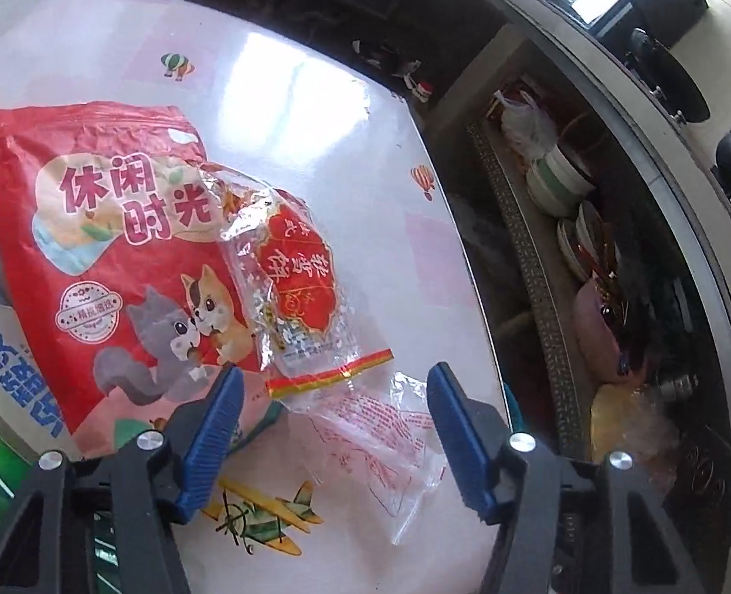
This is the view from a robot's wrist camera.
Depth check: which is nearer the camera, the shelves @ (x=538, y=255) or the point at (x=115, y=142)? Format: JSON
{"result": "point at (x=115, y=142)"}
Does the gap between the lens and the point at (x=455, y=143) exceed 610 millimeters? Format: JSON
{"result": true}
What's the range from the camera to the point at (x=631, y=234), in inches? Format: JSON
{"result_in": 30.9}
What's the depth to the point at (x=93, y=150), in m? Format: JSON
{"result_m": 0.127}
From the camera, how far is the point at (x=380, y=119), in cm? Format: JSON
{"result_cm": 40.7}
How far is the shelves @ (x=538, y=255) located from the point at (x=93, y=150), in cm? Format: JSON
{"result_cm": 78.2}
